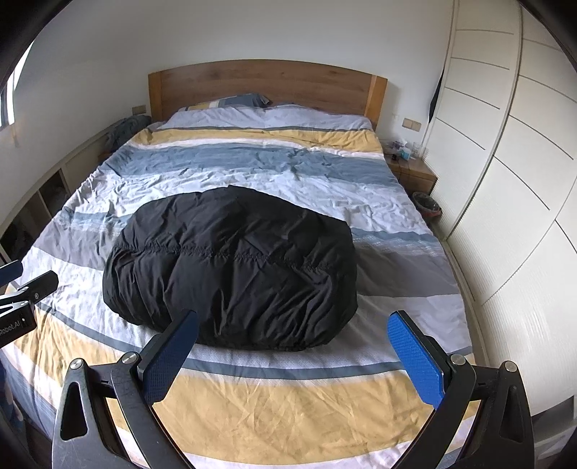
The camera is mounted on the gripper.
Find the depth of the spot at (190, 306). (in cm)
31.5 centimetres

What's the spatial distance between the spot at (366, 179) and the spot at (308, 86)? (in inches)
36.2 inches

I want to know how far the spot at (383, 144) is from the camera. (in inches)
60.9 inches

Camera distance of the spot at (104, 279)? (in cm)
32.5 centimetres

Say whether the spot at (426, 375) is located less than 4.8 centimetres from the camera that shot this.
no

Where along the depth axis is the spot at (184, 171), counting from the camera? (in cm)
84.0 centimetres

